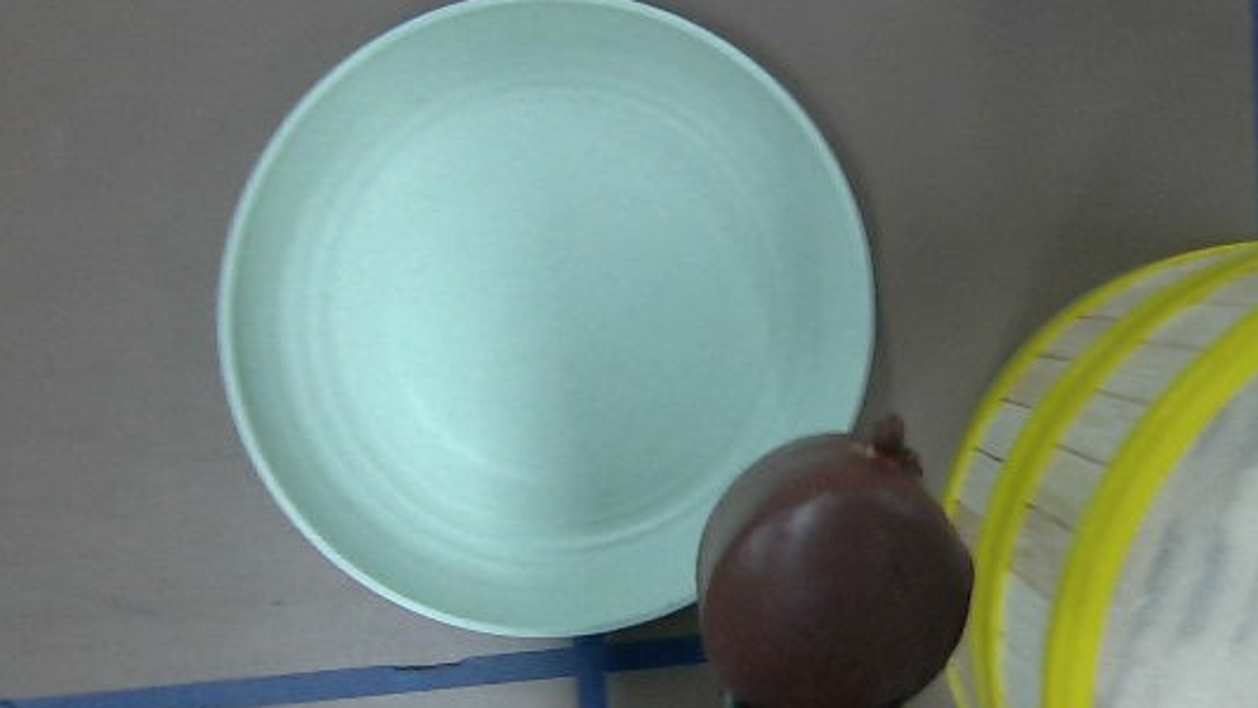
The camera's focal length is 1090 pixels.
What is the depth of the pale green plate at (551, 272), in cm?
33.4
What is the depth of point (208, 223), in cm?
35.5
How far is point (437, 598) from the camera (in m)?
0.341
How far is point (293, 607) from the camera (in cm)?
36.1
